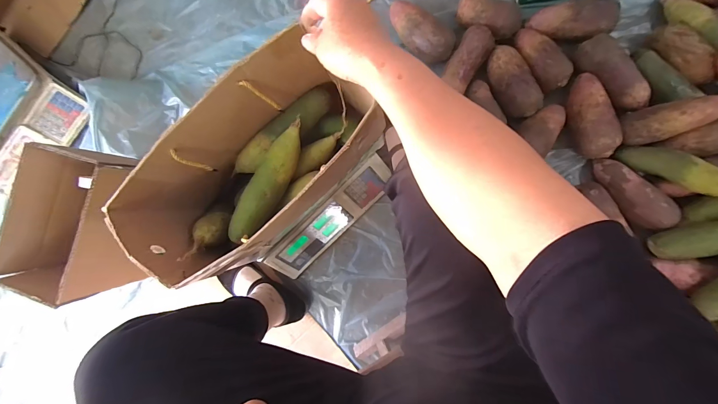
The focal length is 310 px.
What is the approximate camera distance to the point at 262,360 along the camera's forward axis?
42.2 centimetres

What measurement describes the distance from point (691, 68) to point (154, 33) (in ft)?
3.95

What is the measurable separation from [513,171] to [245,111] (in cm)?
40.2

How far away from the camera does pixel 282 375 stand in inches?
16.77

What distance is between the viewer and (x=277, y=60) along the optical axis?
419mm

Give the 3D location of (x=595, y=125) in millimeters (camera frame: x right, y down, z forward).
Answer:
(457, -149, 607)

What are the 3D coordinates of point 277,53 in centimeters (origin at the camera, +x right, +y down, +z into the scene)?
(-10.6, -19.2, 40.7)

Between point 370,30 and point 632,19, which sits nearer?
point 370,30

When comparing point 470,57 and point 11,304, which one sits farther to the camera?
point 11,304

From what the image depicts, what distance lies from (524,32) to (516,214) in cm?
64.0

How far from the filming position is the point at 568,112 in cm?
64.8

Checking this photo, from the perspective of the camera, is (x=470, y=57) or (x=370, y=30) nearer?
(x=370, y=30)

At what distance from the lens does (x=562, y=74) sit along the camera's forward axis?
0.63 metres

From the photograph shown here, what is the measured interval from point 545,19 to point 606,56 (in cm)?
13.8

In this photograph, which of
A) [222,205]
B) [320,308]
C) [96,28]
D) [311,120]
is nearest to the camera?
[311,120]

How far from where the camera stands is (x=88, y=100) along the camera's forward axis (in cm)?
77.6

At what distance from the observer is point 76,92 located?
31.26 inches

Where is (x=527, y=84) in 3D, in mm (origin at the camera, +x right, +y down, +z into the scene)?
(334, -234, 624)

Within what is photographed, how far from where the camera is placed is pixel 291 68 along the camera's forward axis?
1.461 ft

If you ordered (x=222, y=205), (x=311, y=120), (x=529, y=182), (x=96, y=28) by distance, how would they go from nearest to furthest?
1. (x=529, y=182)
2. (x=311, y=120)
3. (x=222, y=205)
4. (x=96, y=28)

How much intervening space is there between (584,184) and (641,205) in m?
0.11

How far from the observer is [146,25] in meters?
0.84

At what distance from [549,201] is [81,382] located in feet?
1.48
